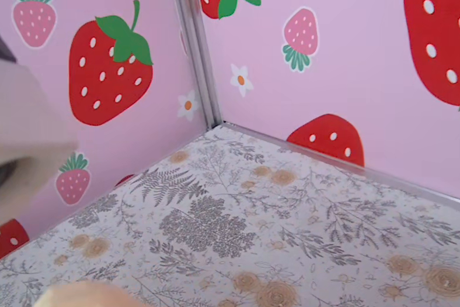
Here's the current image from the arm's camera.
how wide would u say the red strawberry at (110, 51) is
Use mm. Answer: 159
How far back from the lens is the red fake fruit at (328, 134), in mm? Answer: 650
